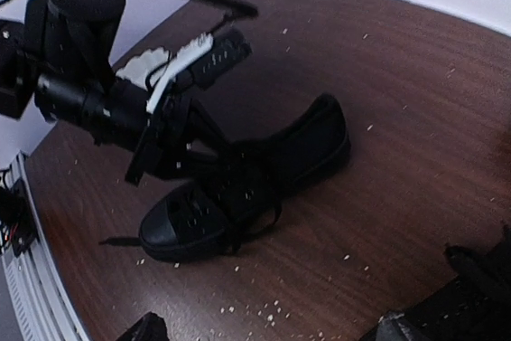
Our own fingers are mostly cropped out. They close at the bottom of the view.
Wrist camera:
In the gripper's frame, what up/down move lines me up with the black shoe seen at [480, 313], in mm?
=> 73 down
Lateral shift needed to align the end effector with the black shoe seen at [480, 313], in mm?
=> 150 right
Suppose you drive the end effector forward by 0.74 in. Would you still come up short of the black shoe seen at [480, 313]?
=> Yes
